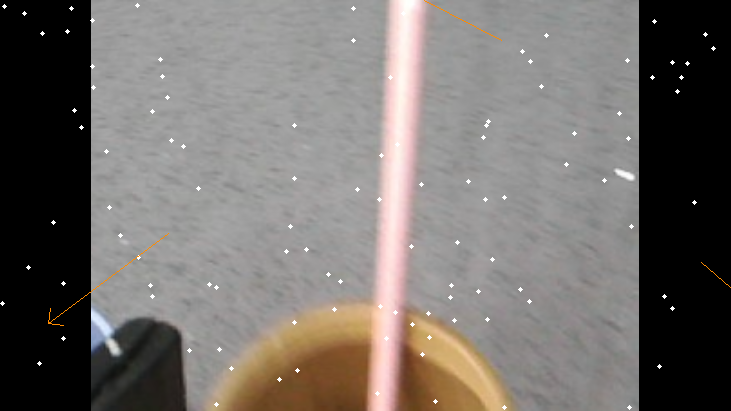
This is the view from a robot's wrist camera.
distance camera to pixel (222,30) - 60 cm
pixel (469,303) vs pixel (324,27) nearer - Pixel (469,303)
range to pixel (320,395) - 26 cm
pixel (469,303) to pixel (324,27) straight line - 27 cm
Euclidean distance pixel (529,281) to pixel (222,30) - 31 cm
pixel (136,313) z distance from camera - 42 cm
